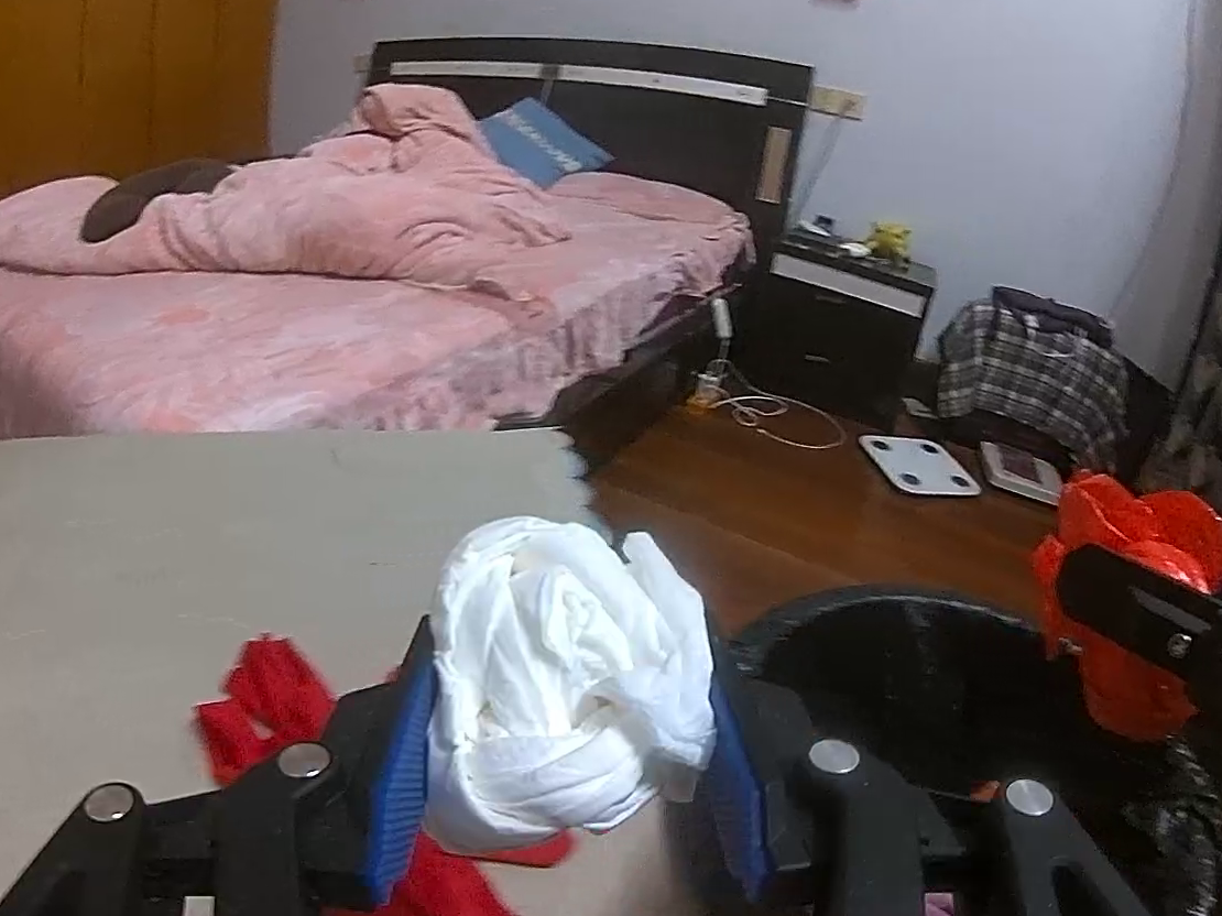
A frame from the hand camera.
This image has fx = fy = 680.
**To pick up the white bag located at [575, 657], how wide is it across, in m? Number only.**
0.042

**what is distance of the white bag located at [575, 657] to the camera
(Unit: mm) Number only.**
101

